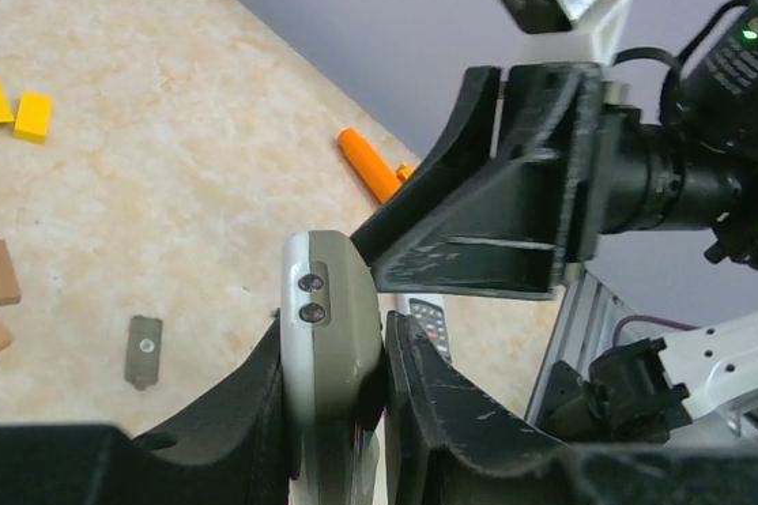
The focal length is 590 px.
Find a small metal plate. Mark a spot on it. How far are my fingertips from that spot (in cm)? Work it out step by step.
Where the fingertips would meet: pixel (348, 329), depth ≈ 14.9 cm
Small metal plate: pixel (144, 342), depth ≈ 45.8 cm
Ahead = object depth - fingertip depth = 45.8 - 14.9 = 30.9 cm
Right of the fingertips ≈ -15.9 cm
Down from the fingertips ≈ 5.0 cm
Total distance = sqrt(ahead^2 + right^2 + down^2) = sqrt(30.9^2 + (-15.9)^2 + 5.0^2) = 35.1 cm
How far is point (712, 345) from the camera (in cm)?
50.0
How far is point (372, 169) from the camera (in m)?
0.709
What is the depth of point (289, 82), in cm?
76.8
